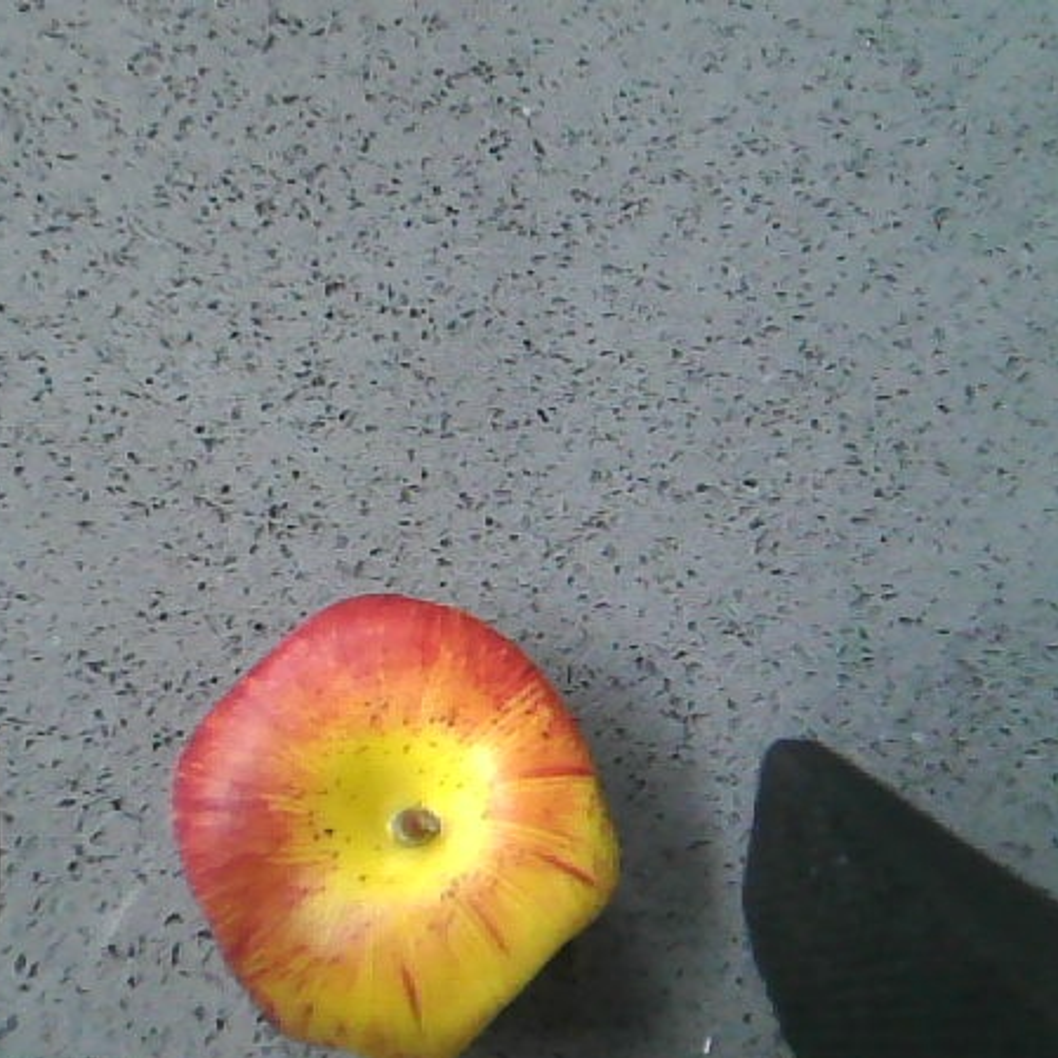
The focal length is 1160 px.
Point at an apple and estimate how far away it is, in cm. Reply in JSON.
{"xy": [397, 835], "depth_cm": 16.7}
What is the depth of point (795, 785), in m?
0.109
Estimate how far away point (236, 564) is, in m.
0.244
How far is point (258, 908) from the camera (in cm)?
16.5
